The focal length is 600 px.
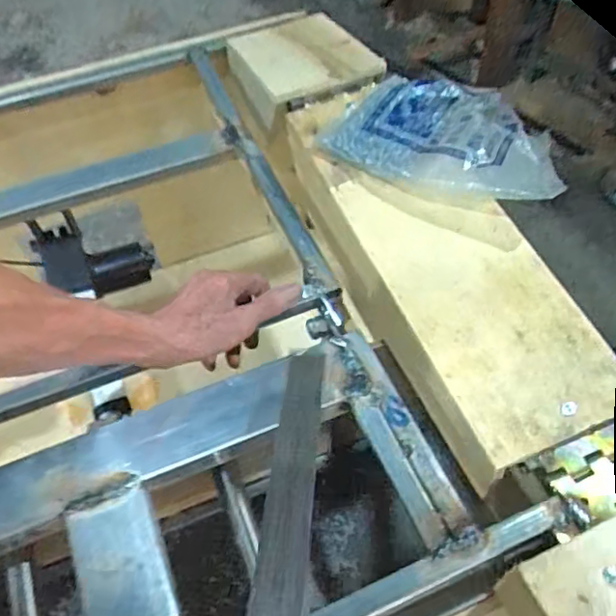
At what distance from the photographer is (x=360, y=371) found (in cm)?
52.5

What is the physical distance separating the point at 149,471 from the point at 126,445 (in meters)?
0.032

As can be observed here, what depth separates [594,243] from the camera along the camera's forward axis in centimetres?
110.7

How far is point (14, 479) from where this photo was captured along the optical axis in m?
0.480

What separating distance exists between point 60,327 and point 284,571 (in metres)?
0.220

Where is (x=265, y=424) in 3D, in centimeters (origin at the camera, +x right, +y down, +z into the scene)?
(-3.6, 9.6, 50.0)

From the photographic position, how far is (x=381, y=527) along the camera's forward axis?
871mm

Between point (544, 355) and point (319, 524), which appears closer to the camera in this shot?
point (544, 355)

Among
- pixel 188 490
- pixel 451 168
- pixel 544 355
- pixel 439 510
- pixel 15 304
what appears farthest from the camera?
pixel 188 490

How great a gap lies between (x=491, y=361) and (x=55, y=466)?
14.36 inches

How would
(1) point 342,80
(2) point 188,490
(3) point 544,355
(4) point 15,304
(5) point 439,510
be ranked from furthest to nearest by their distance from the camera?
(2) point 188,490 > (1) point 342,80 > (3) point 544,355 > (5) point 439,510 > (4) point 15,304

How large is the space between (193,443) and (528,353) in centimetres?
28.5

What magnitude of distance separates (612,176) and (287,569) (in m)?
1.054

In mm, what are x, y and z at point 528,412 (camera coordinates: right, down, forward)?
(172, 82, 471)

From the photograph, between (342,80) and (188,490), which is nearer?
(342,80)

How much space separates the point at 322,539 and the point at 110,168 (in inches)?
22.77

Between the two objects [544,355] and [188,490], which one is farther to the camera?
[188,490]

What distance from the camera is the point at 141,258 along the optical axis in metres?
0.765

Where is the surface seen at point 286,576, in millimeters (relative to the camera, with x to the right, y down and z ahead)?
(-15, 180, 404)

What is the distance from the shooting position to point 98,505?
0.464 m

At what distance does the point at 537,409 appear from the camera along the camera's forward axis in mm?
472

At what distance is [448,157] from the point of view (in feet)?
1.873

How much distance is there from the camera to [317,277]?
23.24 inches
